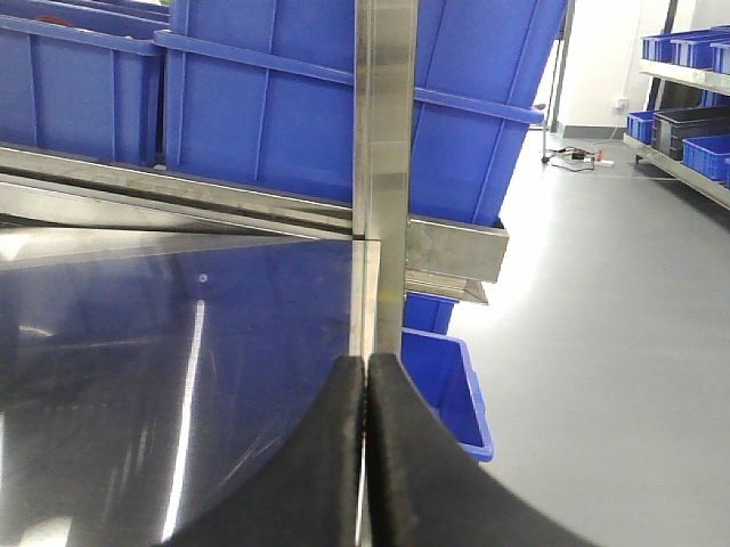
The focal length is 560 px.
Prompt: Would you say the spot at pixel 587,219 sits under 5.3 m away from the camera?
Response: Yes

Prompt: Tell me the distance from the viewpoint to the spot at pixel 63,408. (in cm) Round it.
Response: 36 cm

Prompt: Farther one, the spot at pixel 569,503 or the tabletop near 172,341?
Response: The spot at pixel 569,503

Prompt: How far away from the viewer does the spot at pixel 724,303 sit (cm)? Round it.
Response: 229 cm

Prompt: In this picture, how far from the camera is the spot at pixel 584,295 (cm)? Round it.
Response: 233 cm

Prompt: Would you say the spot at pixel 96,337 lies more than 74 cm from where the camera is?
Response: No

